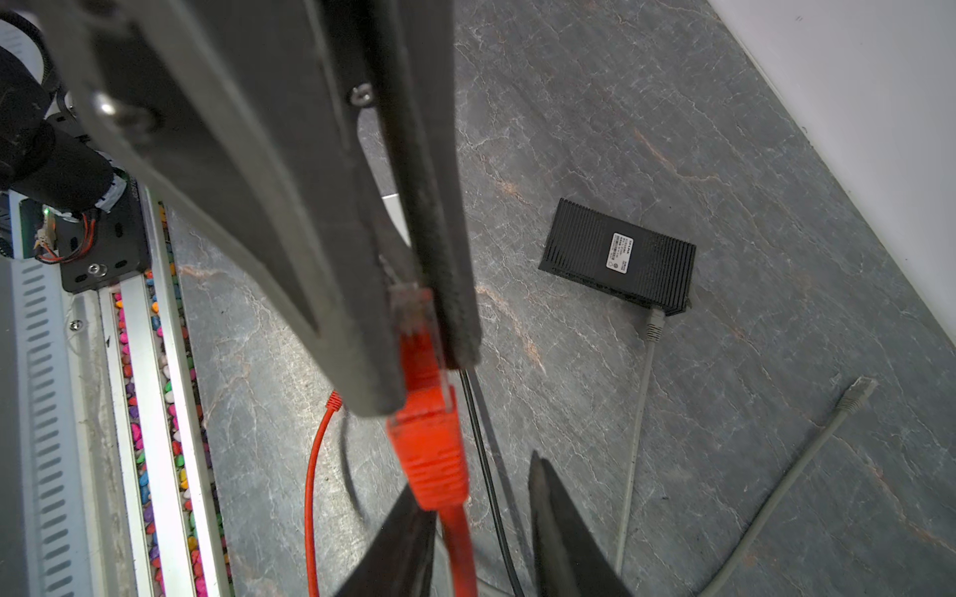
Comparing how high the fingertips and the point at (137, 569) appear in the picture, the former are higher.
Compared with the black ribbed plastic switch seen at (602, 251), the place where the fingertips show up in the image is lower.
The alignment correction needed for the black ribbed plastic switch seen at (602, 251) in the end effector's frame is 0.119m to the right and 0.031m down.
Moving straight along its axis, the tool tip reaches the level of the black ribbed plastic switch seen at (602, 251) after 0.242m.
